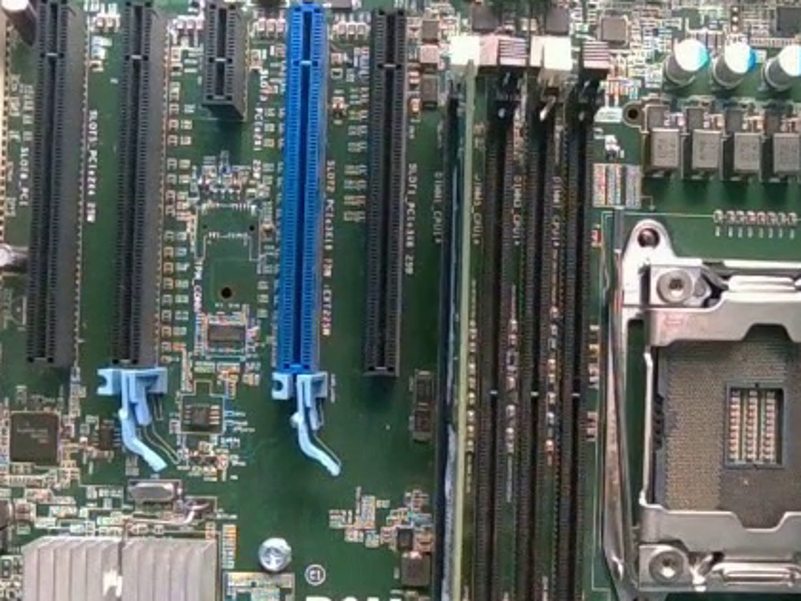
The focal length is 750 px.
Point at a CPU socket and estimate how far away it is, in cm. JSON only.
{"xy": [761, 476], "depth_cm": 19.1}
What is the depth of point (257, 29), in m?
0.191
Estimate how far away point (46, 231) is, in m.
0.183
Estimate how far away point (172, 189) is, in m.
0.190
